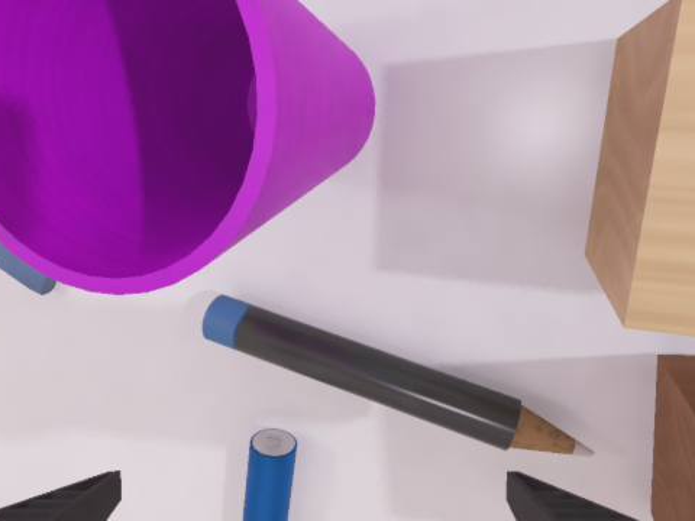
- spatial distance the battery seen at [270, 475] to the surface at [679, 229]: 0.16 m
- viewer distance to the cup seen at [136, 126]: 0.14 m
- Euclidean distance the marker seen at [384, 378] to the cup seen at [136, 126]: 0.11 m
